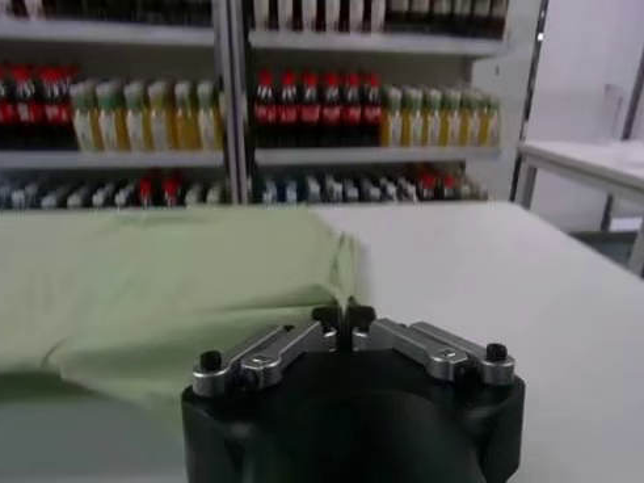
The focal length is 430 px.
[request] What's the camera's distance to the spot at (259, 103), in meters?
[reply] 1.376 m.
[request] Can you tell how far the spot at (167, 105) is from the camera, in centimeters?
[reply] Depth: 138.1 cm.
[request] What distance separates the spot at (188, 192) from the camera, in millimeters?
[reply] It's 1506 mm away.
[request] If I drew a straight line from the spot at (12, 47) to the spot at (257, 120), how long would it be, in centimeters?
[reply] They're about 84.8 cm apart.
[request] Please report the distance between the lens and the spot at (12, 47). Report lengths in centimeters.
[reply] Approximately 148.0 cm.
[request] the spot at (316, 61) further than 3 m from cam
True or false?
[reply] False.
